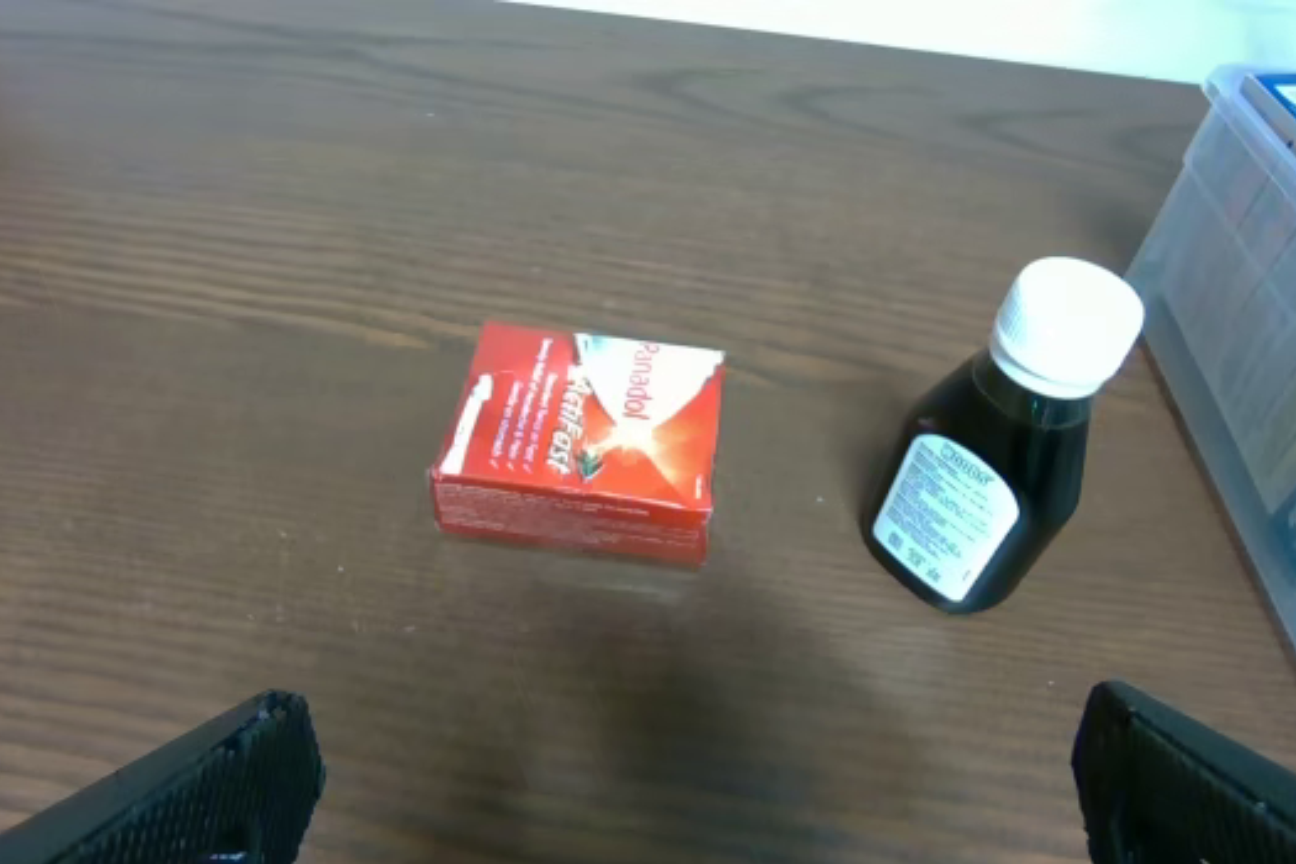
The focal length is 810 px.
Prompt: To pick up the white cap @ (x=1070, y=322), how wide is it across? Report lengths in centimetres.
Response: About 3.0 cm, judging by the image.

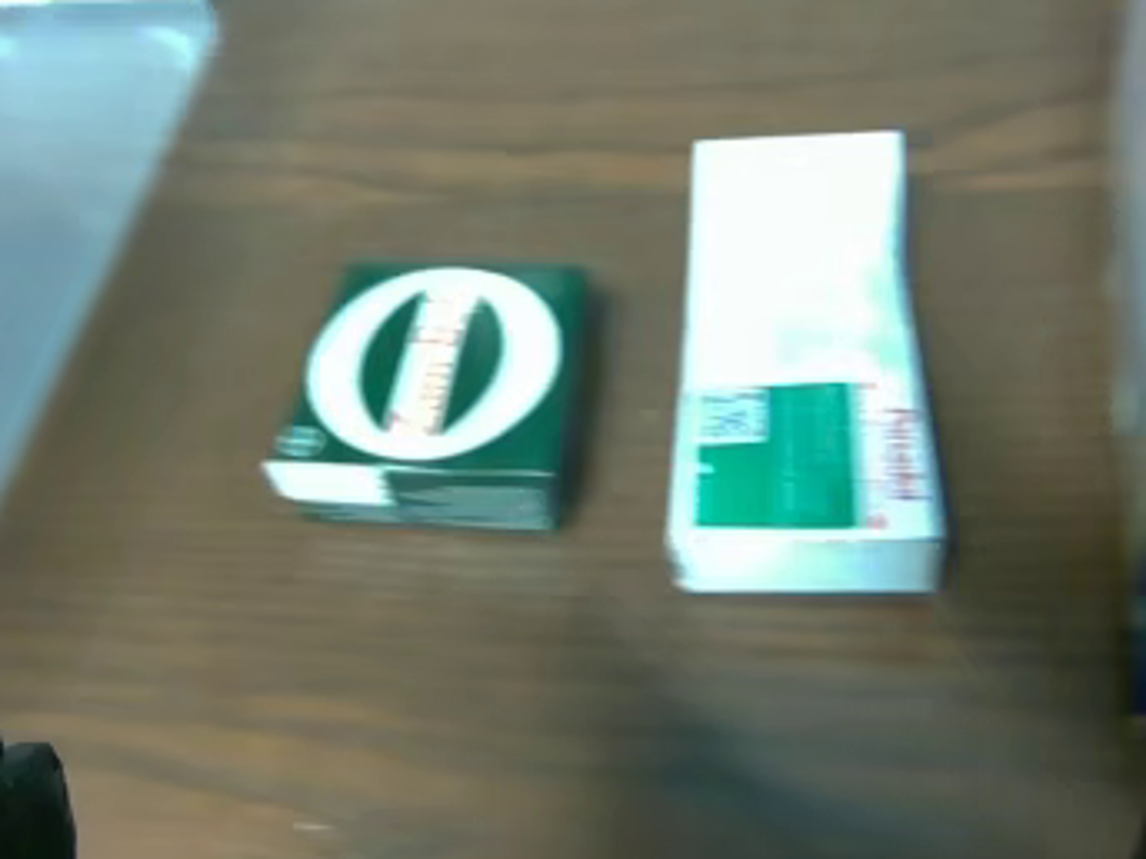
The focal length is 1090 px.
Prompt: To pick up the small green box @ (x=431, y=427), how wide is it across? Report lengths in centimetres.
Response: About 6.4 cm, judging by the image.

